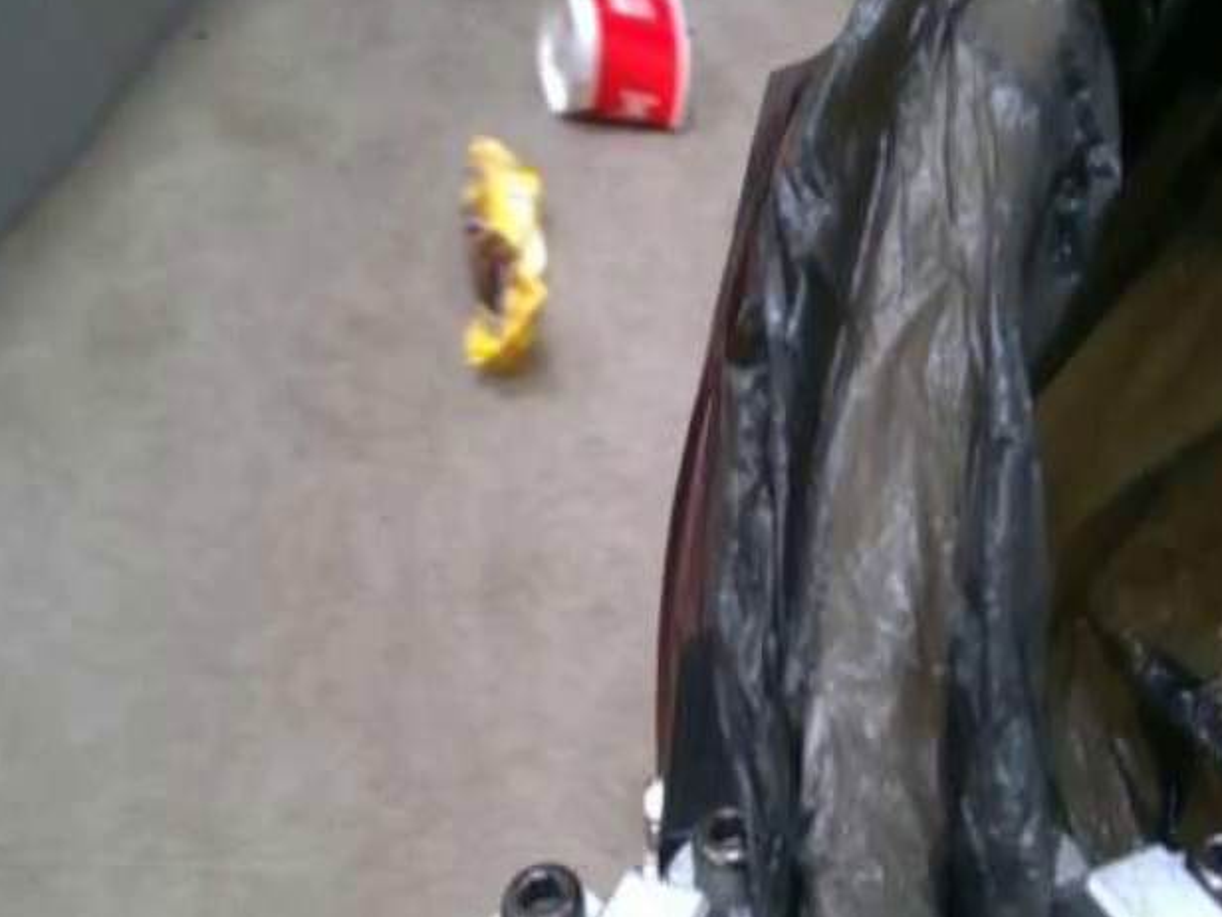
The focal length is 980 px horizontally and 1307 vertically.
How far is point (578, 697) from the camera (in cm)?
52.2
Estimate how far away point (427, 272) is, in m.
0.72
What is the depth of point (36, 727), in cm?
47.2
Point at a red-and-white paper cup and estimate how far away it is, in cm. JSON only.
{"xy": [615, 44], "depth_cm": 84.6}
